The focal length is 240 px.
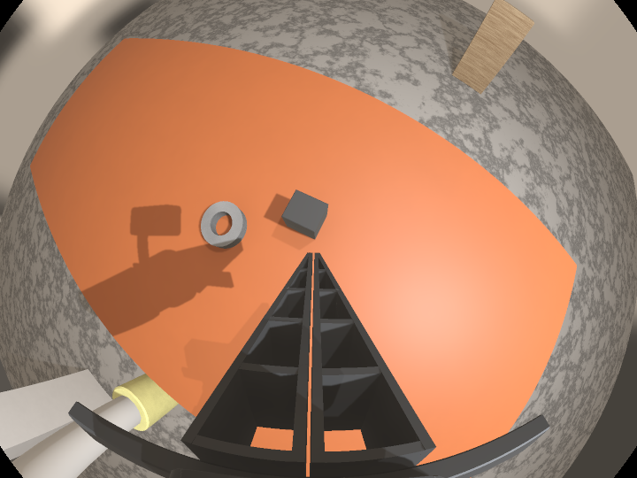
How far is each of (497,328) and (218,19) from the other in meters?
2.997

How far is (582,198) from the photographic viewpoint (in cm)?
120.1

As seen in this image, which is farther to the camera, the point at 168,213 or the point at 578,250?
the point at 578,250

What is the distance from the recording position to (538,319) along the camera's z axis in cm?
27.8

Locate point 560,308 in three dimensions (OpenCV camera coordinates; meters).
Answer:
(0.484, 0.139, 0.279)

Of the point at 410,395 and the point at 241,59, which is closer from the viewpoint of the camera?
the point at 410,395

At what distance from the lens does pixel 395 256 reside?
29.9cm

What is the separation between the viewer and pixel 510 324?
279 millimetres

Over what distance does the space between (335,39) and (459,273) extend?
1981 millimetres

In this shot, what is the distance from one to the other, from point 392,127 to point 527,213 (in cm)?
29.6

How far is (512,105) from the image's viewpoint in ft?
4.384

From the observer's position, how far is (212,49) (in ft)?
1.240

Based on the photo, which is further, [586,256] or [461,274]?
[586,256]

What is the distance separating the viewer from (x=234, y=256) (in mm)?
299

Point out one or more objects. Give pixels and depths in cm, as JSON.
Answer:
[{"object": "block", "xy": [305, 214], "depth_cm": 25.7}]

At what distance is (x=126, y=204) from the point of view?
313mm

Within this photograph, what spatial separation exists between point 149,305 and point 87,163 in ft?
1.267

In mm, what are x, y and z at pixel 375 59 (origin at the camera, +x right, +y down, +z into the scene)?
(422, -1325, 1363)
